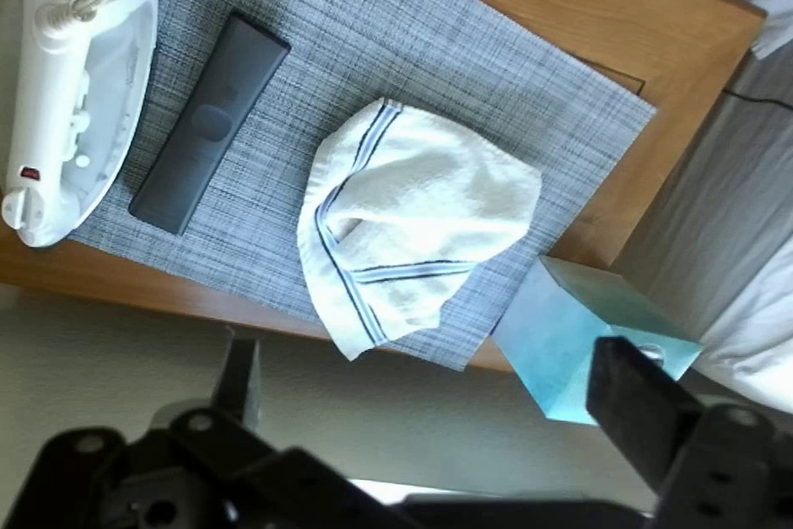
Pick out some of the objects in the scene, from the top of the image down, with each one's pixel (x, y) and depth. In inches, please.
- dark gray remote control: [245, 56]; 18.6 in
- white striped cloth: [401, 203]; 22.0 in
- teal tissue box: [549, 329]; 23.8 in

